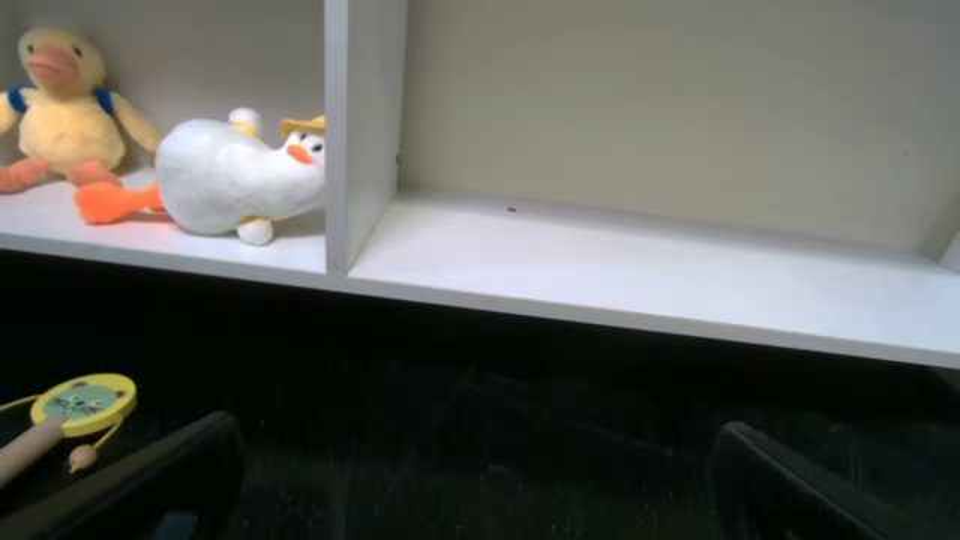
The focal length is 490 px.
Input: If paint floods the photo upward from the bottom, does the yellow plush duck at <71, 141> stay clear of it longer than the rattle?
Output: yes
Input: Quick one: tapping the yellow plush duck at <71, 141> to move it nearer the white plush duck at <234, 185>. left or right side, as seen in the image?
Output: left
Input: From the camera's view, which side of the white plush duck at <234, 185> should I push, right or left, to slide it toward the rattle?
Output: right
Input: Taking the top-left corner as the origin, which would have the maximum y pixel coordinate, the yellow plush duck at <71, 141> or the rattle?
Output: the rattle
